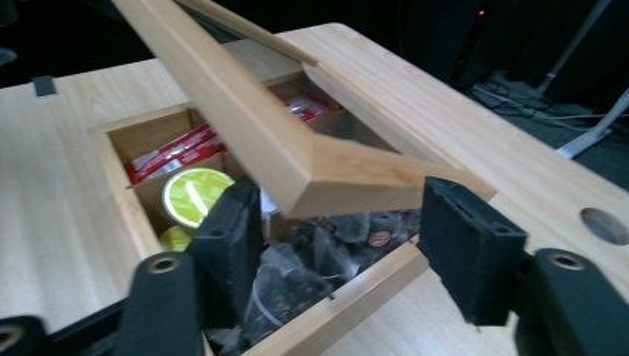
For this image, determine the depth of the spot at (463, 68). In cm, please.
Its depth is about 162.5 cm.
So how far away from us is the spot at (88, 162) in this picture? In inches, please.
Roughly 13.0 in.
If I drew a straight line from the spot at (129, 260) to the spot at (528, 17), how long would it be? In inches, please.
About 83.9 in.
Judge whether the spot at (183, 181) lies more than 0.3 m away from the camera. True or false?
False
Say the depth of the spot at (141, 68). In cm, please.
Looks like 46.0 cm.
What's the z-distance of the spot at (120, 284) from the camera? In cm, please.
I'd say 24.9 cm.
